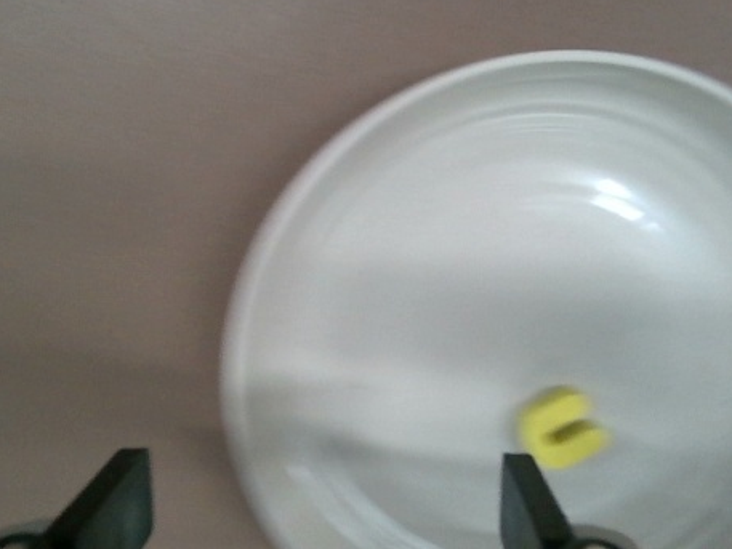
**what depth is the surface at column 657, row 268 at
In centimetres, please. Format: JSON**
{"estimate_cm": 20.1}

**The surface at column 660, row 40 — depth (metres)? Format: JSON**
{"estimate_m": 0.191}

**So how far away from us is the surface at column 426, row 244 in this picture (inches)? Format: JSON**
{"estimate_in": 7.9}

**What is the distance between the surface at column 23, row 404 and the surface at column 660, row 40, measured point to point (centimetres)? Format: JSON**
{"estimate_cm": 24.7}

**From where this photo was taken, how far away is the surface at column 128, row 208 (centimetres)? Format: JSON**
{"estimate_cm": 20.5}

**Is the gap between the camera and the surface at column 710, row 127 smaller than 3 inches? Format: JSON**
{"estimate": false}

